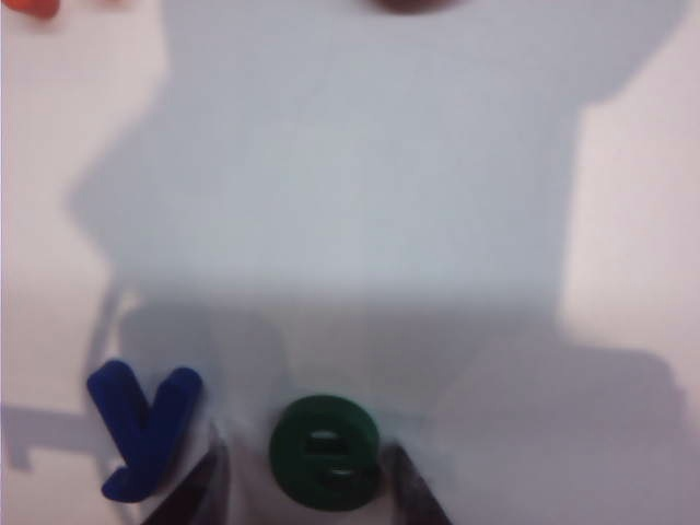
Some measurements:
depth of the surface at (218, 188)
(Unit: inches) 3.7 inches
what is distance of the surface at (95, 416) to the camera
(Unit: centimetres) 11.3 centimetres
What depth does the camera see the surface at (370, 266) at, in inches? 3.7 inches
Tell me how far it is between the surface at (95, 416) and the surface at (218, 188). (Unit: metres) 0.062 metres
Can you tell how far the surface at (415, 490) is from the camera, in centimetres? 8.3 centimetres
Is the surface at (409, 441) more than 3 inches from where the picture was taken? yes
